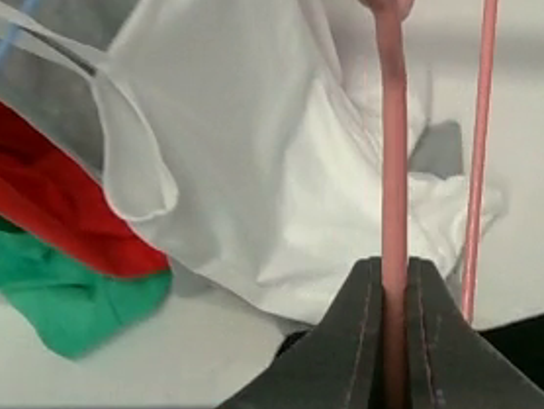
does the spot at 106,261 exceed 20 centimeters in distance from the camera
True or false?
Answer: true
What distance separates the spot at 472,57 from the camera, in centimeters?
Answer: about 61.6 centimeters
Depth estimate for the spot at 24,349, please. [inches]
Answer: about 25.3 inches
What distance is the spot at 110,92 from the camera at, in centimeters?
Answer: about 40.7 centimeters
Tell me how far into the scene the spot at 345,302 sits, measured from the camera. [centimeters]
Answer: about 11.9 centimeters
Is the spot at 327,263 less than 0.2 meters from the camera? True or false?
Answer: false
